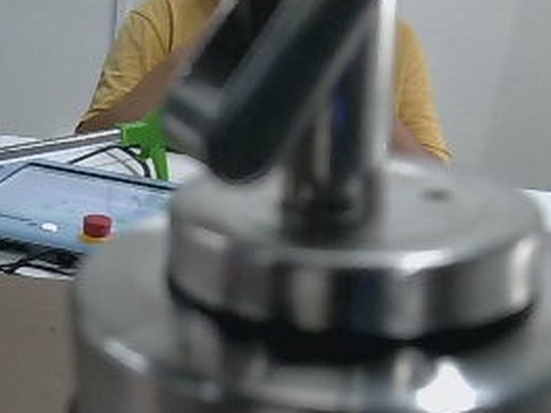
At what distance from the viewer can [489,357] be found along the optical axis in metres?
0.225

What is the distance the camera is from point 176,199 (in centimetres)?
23.9

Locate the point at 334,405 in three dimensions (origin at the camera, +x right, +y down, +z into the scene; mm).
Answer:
(13, 42, 200)

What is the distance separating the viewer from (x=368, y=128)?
8.77 inches

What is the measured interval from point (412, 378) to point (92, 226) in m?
0.744

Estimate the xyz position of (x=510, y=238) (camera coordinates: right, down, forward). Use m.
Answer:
(0.054, 0.008, 0.227)

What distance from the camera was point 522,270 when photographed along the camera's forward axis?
0.232 meters

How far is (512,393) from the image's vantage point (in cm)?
22.0

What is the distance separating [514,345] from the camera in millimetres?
234

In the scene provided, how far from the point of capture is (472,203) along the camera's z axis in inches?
9.56

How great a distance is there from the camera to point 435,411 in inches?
8.10

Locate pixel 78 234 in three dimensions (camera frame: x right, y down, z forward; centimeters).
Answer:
(-19.3, 2.7, 94.1)

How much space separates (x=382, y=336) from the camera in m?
0.214
